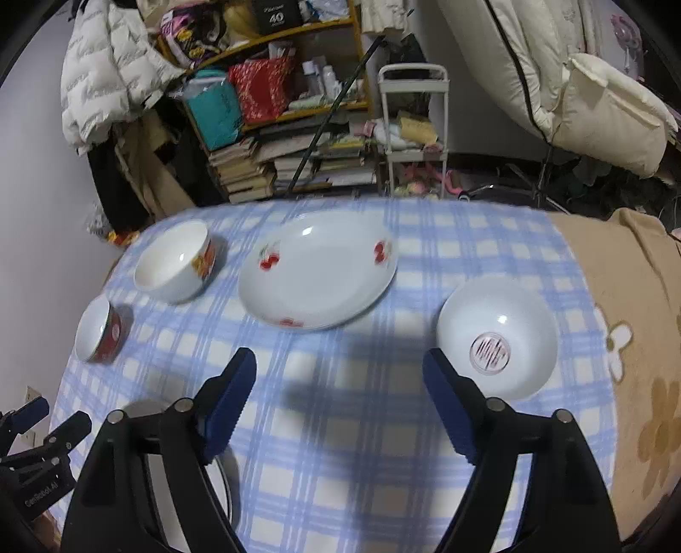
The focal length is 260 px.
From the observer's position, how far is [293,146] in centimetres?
91.8

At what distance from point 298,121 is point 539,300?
959mm

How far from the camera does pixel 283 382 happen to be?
0.801 feet

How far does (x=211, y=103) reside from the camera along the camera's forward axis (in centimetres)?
67.6

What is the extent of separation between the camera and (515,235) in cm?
30.6

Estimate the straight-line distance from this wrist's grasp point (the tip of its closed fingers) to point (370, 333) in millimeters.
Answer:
137

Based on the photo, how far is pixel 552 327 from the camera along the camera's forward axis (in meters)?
0.179

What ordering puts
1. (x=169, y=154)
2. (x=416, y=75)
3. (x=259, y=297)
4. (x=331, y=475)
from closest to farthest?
(x=331, y=475)
(x=259, y=297)
(x=416, y=75)
(x=169, y=154)

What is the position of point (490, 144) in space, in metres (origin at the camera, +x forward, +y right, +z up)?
(1.031, 0.756, 0.693)

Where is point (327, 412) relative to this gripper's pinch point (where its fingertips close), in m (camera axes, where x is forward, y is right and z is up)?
(0.092, -0.012, -0.083)

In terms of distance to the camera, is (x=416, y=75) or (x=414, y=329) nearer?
(x=414, y=329)

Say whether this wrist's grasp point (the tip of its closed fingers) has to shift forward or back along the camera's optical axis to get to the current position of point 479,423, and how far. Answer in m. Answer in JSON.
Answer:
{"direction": "back", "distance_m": 0.069}

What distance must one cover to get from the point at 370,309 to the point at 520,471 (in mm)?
227

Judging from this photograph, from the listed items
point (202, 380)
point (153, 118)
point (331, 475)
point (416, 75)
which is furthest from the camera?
point (153, 118)

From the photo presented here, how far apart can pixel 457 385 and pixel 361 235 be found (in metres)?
0.289

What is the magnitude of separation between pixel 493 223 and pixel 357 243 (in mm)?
202

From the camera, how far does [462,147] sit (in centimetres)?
108.6

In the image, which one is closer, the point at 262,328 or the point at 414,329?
the point at 414,329

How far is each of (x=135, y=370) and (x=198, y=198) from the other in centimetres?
99.5

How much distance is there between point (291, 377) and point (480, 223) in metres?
0.319

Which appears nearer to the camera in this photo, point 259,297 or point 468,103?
point 259,297

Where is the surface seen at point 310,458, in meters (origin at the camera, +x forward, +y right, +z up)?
(0.197, -0.026, -0.159)

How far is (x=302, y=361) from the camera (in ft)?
0.836

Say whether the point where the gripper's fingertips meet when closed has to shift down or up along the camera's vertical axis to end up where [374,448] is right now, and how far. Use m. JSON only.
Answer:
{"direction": "down", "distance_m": 0.109}

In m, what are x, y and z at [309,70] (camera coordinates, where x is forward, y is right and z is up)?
(0.718, -0.109, 0.763)

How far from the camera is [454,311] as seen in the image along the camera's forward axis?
0.223m

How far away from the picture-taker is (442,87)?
0.531 metres
